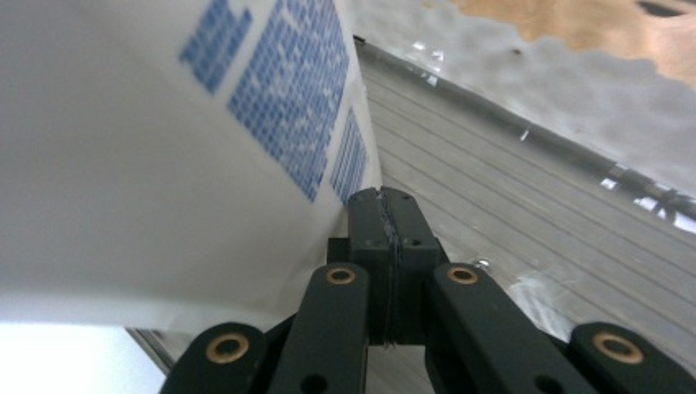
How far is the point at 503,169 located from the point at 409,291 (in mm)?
102

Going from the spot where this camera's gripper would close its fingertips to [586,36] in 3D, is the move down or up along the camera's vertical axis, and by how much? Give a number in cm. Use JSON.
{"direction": "up", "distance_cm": 6.0}

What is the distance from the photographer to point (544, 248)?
0.145 metres

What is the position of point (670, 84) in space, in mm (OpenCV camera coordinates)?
(103, -36, 113)

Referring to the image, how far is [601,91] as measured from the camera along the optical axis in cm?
13.1

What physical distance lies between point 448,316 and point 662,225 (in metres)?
0.132

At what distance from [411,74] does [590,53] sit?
82 mm

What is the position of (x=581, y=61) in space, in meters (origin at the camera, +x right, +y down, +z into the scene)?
(0.084, -0.048, 0.127)

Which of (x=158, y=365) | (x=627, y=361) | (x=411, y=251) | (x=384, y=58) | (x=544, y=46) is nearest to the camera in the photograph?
(x=627, y=361)

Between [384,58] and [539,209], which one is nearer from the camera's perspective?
[539,209]

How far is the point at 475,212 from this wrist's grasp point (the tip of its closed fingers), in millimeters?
63

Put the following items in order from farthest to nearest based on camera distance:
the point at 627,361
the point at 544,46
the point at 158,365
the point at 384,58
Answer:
the point at 384,58 > the point at 158,365 > the point at 544,46 > the point at 627,361

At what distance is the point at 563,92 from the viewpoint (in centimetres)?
14.3

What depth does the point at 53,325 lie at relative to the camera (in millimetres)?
171

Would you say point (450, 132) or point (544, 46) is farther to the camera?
point (450, 132)

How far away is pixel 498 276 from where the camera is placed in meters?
0.143

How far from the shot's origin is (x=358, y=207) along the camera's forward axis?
10.4cm

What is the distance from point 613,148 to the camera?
0.486ft

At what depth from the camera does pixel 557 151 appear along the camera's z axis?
15.8 centimetres

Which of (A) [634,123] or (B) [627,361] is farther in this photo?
(A) [634,123]

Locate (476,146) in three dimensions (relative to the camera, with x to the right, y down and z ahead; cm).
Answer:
(6.0, -2.3, 16.5)

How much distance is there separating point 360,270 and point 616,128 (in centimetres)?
13.0

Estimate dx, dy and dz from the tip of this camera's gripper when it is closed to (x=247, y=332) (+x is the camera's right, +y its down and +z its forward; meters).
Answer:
(-0.026, 0.016, -0.052)

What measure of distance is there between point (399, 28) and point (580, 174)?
4.18 inches

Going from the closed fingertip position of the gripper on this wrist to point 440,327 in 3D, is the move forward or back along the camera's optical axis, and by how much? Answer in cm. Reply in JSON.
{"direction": "back", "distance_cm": 4.4}

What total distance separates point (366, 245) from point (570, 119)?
122 millimetres

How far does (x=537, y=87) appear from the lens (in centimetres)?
14.9
